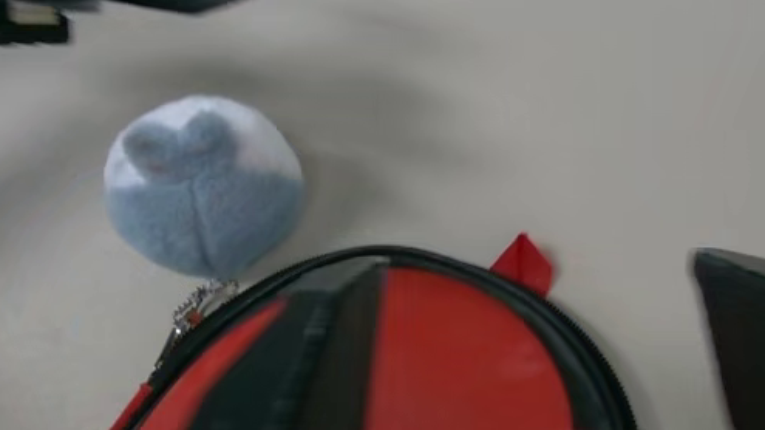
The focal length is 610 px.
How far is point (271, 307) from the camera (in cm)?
23.3
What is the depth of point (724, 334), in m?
0.092
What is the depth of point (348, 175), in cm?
29.4
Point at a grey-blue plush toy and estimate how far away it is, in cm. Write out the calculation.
Location: (201, 174)
Edges: (129, 243), (274, 127)
Size in the image = √((274 − 129)² + (243 − 127)²) = 186 px
Actual size ≈ 7.2 cm
Depth = focal length × actual size ÷ size in the image = 610 × 7.2 ÷ 186 = 23.6 cm
